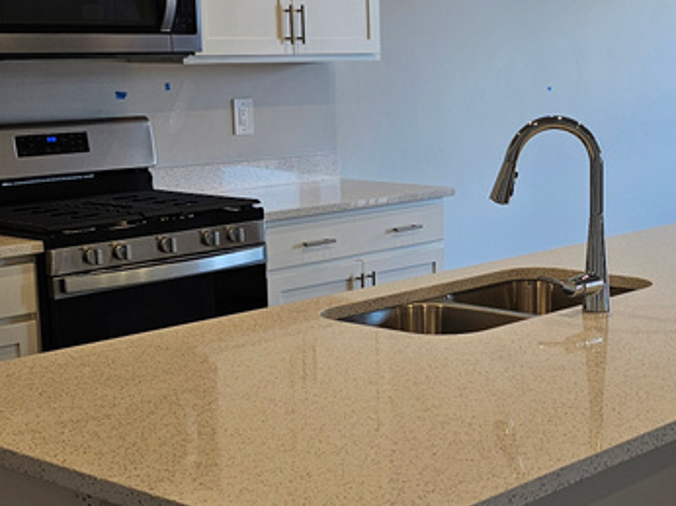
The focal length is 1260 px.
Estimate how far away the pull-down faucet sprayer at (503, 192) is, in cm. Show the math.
Edges: (574, 118), (584, 309)
Physical size ≈ 36.0 cm
Apparent size = √((584 − 574)² + (309 − 118)²) = 191 px
Depth = focal length × physical size ÷ apparent size = 1260 × 36.0 ÷ 191 = 237.5 cm
